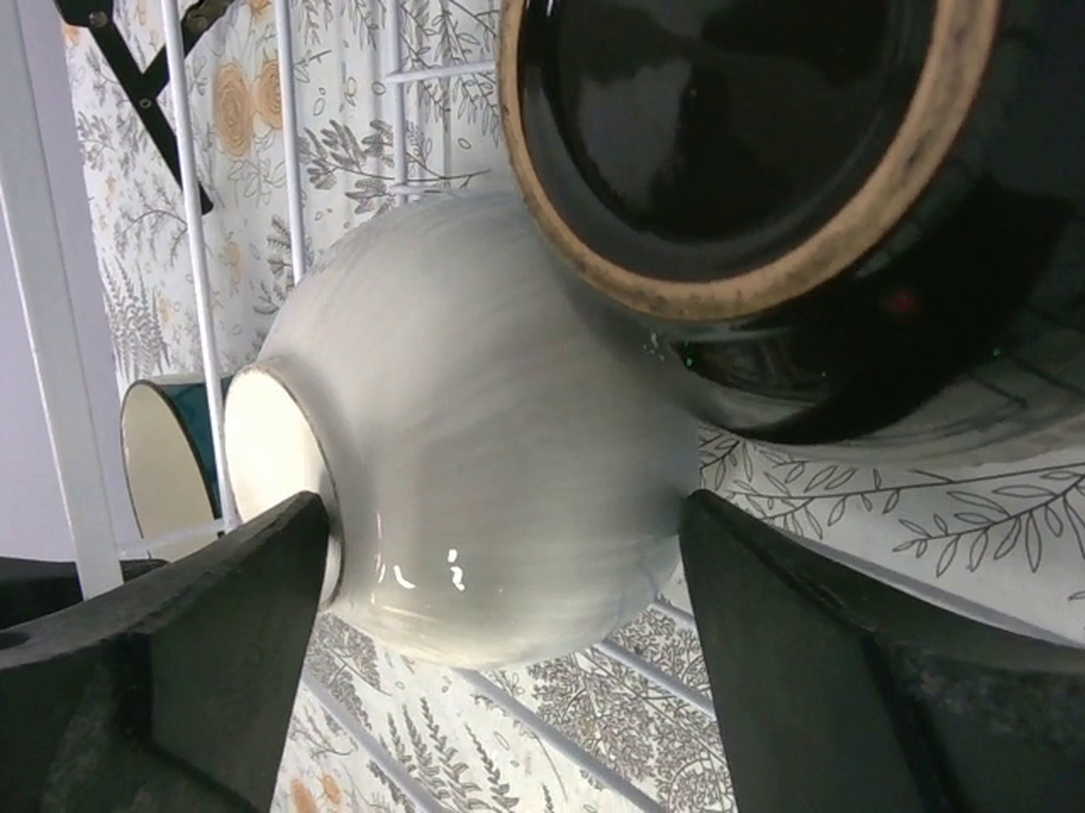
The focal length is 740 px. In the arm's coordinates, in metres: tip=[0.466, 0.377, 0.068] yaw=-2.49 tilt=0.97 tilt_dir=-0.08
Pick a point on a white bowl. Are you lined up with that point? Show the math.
White bowl: pixel (438, 402)
Where the gripper would land if lowered straight down: (503, 504)
Error right in the image ≈ 0.002 m
Error up in the image ≈ 0.025 m
Image right, in the arm's axes = (cos(yaw), sin(yaw)) = (cos(-2.49), sin(-2.49)) = (-0.795, -0.606)
Image up, in the arm's axes = (-sin(yaw), cos(yaw)) = (0.606, -0.795)
Move = error right * image right + error up * image up = 0.002 * (-0.795, -0.606) + 0.025 * (0.606, -0.795) = (0.014, -0.021) m
Goal = tip + move = (0.466, 0.377) + (0.014, -0.021) = (0.480, 0.356) m
Length of the move = sqrt(0.014^2 + (-0.021)^2) = 0.025 m
Lined up (within 0.02 m)? 0.025 >= 0.02, so no
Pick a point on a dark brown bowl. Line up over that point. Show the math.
Dark brown bowl: pixel (882, 190)
Where the gripper would land if lowered straight down: (503, 504)
Error right in the image ≈ 0.077 m
Error up in the image ≈ 0.061 m
Image right, in the arm's axes = (cos(yaw), sin(yaw)) = (cos(-2.49), sin(-2.49)) = (-0.795, -0.606)
Image up, in the arm's axes = (-sin(yaw), cos(yaw)) = (0.606, -0.795)
Move = error right * image right + error up * image up = 0.077 * (-0.795, -0.606) + 0.061 * (0.606, -0.795) = (-0.024, -0.095) m
Goal = tip + move = (0.466, 0.377) + (-0.024, -0.095) = (0.442, 0.282) m
Length of the move = sqrt((-0.024)^2 + (-0.095)^2) = 0.098 m
Lined up before moving (within 0.02 m)? 0.098 >= 0.02, so no
